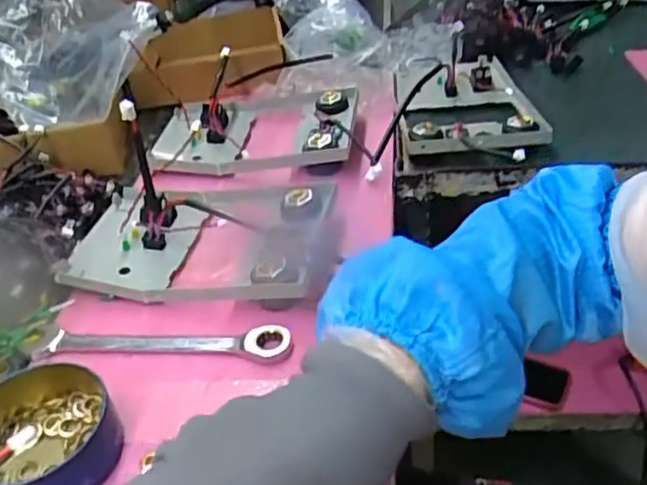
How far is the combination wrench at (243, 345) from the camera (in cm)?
51.6
